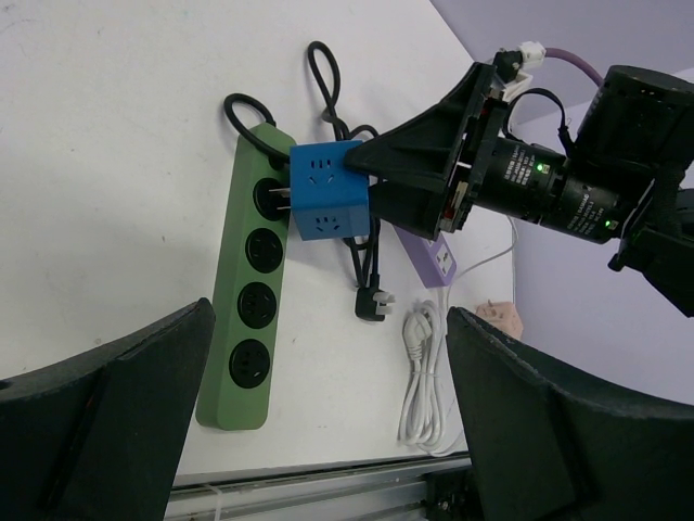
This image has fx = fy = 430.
**If you number the objects in this photo along a horizontal line so that the green power strip gets a larger number than the black plug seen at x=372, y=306, do you start counting from the left or right?**
Right

**If someone accidentally deleted half the image and the green power strip vanished, which half went, left or right?**
Left

**If the picture loses rows of pixels from its top, does the green power strip outlast the black plug?**
Yes

**In the OpenGL convention, where the camera looks down the negative z axis, which object has the more negative z value, the black plug or the green power strip?**
The black plug

**In a nearest-first ordering of the black plug and the green power strip by distance from the camera, would placing the green power strip second be correct or wrong?**
Wrong

